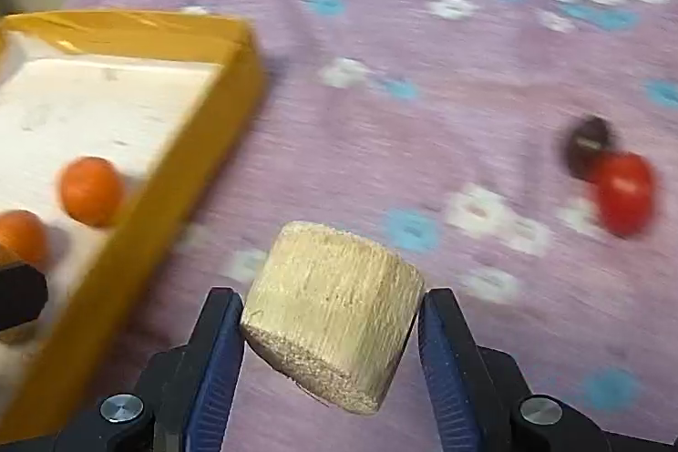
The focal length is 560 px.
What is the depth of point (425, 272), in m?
0.216
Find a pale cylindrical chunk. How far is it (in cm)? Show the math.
Location: (331, 304)
Endpoints: (254, 282), (404, 344)
Size in the image = sqrt((404 - 254)^2 + (344 - 282)^2) = 162 px
True size ≈ 3.3 cm
Distance = focal length * true size / size in the image = 560 * 3.3 / 162 = 11.4 cm
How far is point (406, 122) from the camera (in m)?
0.270
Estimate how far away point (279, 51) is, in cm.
34.0
